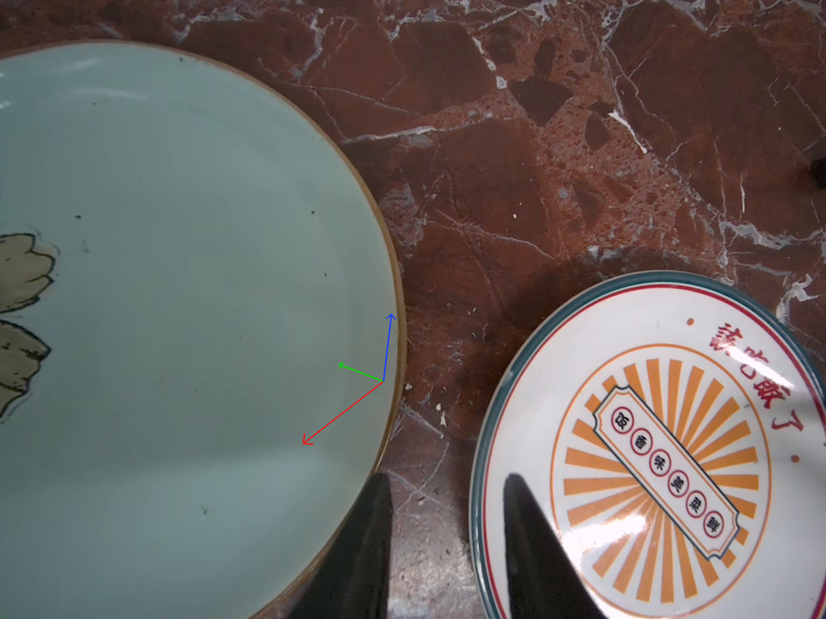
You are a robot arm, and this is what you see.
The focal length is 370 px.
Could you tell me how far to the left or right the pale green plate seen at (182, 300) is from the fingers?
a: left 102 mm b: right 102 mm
a: left 102 mm
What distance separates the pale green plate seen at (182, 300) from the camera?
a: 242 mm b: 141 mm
b: 141 mm
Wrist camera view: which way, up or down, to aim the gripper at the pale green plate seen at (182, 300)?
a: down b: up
b: up
